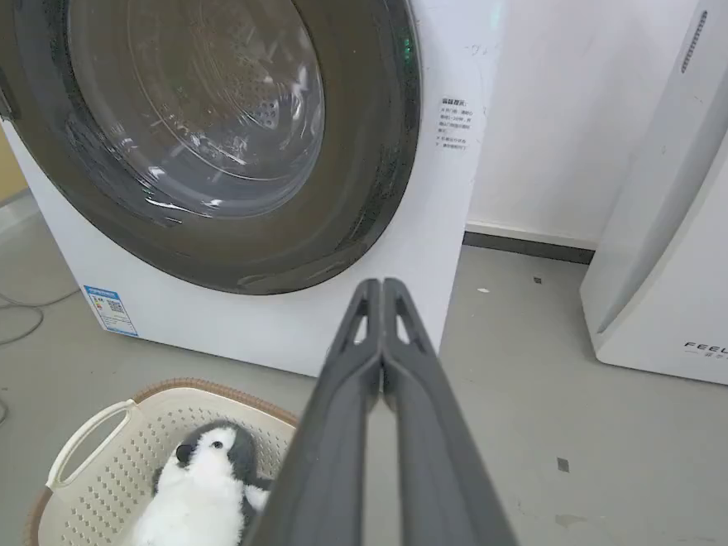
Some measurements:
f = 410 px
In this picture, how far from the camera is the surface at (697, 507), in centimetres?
Around 54.8 centimetres
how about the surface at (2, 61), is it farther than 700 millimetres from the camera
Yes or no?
No
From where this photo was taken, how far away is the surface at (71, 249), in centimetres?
Around 63.0 centimetres
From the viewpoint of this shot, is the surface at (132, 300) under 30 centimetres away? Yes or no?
No
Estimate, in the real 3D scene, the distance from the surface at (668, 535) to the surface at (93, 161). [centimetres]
Around 88.7 centimetres
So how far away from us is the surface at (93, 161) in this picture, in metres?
Around 0.497 metres
